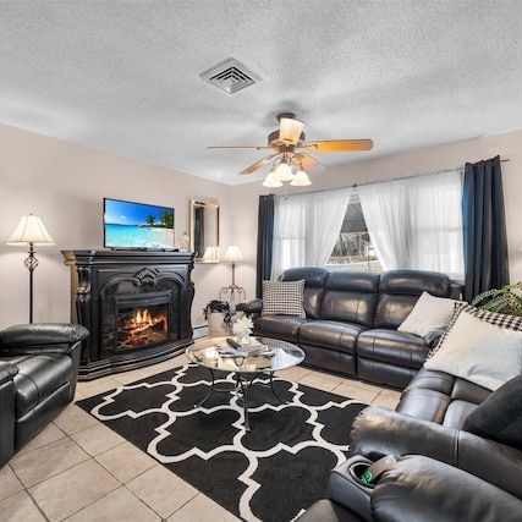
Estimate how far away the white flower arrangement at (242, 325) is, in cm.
267.0
